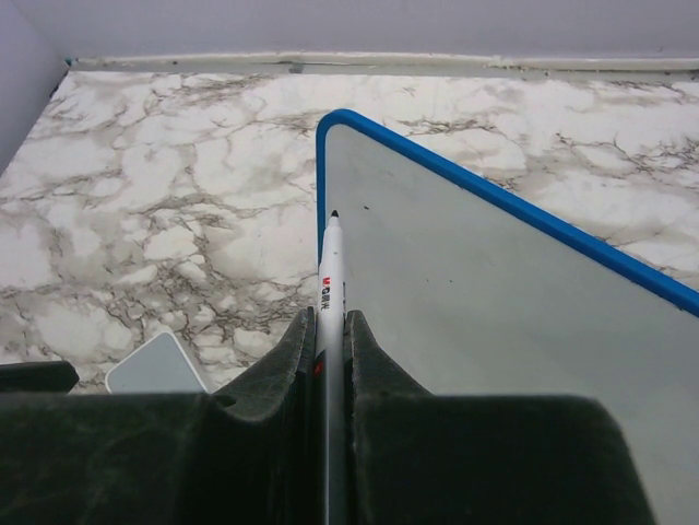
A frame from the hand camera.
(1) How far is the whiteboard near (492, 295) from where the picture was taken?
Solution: 7.6 inches from the camera.
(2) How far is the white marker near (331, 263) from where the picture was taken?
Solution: 6.3 inches from the camera.
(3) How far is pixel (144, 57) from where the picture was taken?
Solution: 23.6 inches from the camera.
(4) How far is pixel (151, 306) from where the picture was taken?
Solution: 16.2 inches from the camera.
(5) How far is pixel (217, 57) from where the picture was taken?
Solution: 22.5 inches from the camera.
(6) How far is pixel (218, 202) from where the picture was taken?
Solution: 18.0 inches from the camera.
